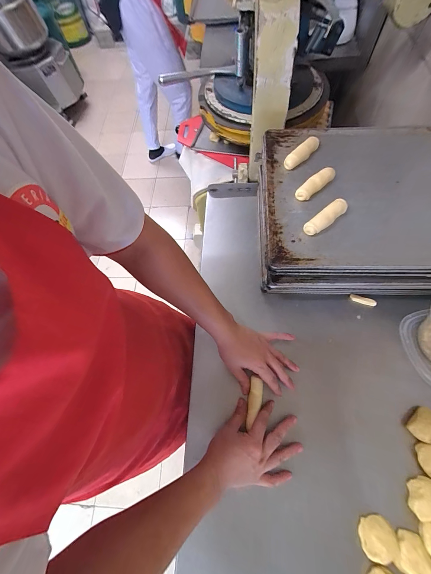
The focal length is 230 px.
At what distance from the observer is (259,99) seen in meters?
0.560

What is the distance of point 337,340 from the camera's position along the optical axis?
0.500 meters

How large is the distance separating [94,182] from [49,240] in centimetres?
7.9

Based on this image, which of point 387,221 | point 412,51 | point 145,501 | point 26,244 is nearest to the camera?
point 26,244

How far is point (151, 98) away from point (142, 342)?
6.492ft

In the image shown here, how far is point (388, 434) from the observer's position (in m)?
0.433

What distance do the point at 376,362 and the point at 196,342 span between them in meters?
0.382

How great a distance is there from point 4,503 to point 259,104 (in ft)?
2.485

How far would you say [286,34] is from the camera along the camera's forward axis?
0.472 meters

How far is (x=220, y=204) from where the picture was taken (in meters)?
0.680

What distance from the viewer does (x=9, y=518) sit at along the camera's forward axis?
0.471 feet

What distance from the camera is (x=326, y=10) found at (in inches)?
23.59

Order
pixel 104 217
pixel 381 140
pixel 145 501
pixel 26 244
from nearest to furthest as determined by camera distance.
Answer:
pixel 26 244 < pixel 104 217 < pixel 145 501 < pixel 381 140

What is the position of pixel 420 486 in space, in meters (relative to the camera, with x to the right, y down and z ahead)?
(0.340, 0.331, 0.383)

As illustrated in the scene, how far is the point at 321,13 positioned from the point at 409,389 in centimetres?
94.5

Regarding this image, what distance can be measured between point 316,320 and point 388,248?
0.203m

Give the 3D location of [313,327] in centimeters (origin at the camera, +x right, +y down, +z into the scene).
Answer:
(21.7, 9.1, 51.5)

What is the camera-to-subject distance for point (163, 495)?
319 millimetres

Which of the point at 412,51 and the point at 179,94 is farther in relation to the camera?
the point at 179,94

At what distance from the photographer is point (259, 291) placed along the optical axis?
541 millimetres

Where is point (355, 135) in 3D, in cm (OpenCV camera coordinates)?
(29.9, -32.6, 49.6)

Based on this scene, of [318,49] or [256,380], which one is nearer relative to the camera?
[256,380]
